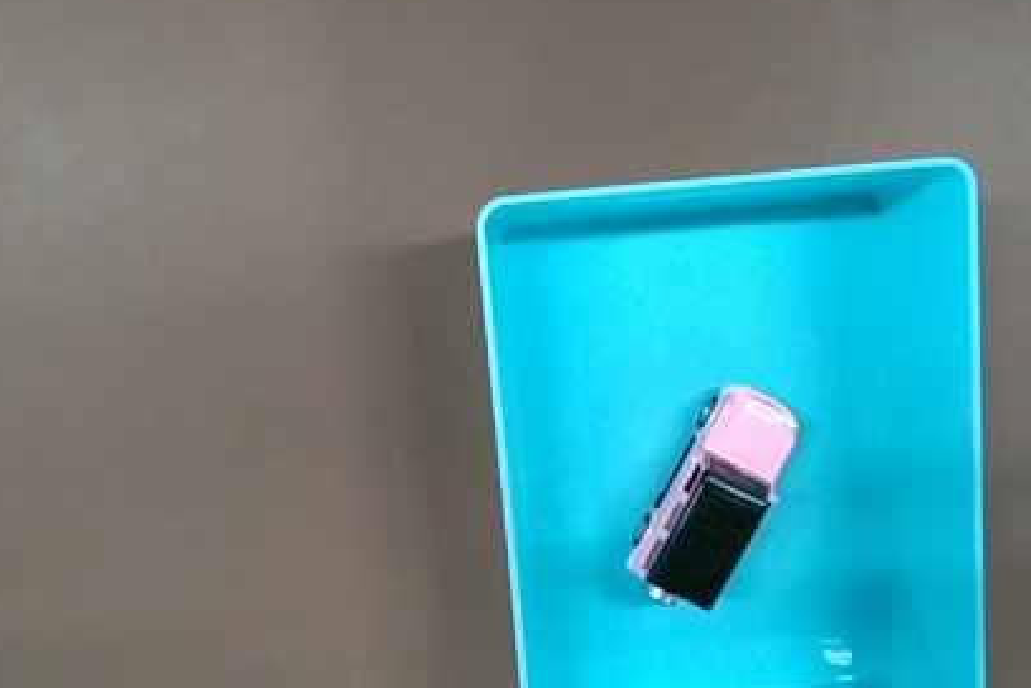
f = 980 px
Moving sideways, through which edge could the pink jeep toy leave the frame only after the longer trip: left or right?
left
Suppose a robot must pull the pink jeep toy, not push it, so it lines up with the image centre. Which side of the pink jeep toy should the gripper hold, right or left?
left
